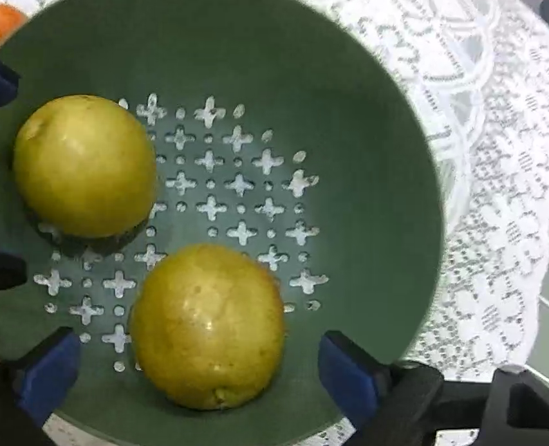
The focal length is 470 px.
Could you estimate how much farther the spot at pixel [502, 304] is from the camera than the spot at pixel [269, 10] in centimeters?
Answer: 8.4 cm behind.
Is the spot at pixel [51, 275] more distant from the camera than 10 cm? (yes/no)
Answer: Yes
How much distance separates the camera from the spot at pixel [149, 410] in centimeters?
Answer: 16.7 cm from the camera.
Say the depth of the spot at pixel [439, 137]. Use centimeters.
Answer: Depth: 31.7 cm.
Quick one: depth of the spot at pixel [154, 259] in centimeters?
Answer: Roughly 23.4 cm.
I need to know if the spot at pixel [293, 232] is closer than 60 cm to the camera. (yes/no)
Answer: Yes
